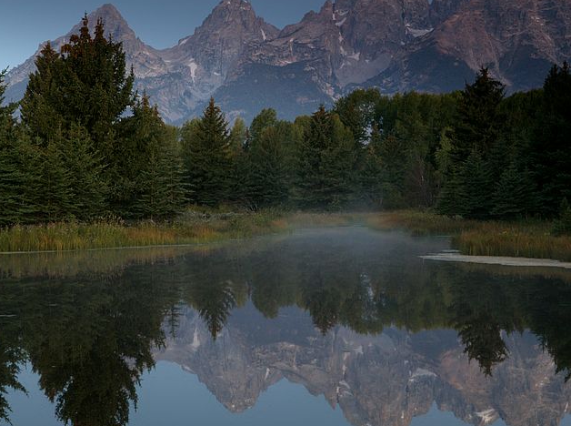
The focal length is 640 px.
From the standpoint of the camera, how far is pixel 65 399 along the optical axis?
20.4 feet

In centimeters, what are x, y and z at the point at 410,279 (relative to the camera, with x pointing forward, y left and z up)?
(1700, -330, -177)

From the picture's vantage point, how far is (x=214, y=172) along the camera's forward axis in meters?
61.2

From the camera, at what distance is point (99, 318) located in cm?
1052

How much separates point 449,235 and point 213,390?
123 ft

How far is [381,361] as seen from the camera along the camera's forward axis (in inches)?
322

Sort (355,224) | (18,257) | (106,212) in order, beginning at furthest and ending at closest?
1. (355,224)
2. (106,212)
3. (18,257)

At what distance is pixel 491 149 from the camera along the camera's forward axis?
53.0 meters

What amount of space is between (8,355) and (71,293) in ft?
18.0

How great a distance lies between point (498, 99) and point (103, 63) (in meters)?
41.4

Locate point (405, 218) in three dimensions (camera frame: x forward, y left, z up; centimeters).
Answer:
(5827, -1085, -55)

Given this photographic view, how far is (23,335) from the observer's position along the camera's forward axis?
29.4 feet

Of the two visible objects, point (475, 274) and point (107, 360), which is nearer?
point (107, 360)

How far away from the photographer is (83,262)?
21.0m

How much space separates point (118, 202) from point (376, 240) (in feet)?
52.3

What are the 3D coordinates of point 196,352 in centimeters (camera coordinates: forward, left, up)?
(857, 120, -189)

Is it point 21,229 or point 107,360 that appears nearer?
point 107,360

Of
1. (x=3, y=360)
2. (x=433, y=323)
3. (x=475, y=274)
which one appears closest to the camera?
(x=3, y=360)

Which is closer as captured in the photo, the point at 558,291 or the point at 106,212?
the point at 558,291

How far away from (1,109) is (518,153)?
34847 mm

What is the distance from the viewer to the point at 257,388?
7015 mm

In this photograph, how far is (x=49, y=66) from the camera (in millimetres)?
41670

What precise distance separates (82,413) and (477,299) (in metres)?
9.42
